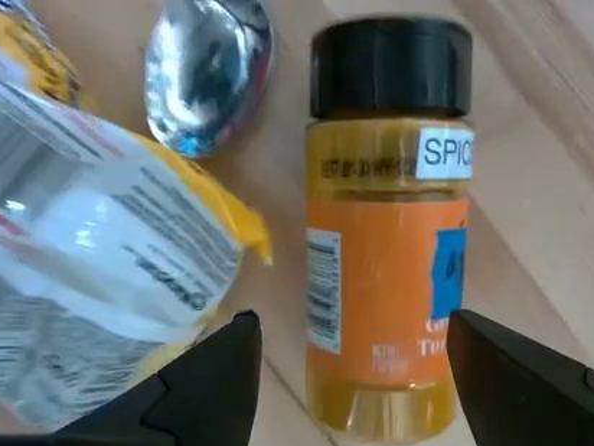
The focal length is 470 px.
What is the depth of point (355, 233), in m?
0.119
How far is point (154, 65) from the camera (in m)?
0.137
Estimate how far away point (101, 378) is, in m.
0.138
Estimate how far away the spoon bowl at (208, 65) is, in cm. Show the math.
Real size: about 3.6 cm
Opposite edges: (144, 79), (266, 79)
Apparent size = 266 - 144 = 122 px
Depth = focal length * real size / apparent size = 470 * 3.6 / 122 = 13.9 cm
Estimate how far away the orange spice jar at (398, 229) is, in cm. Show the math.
Real size: about 4.3 cm
Opposite edges: (306, 229), (466, 229)
Apparent size = 466 - 306 = 160 px
Depth = focal length * real size / apparent size = 470 * 4.3 / 160 = 12.6 cm
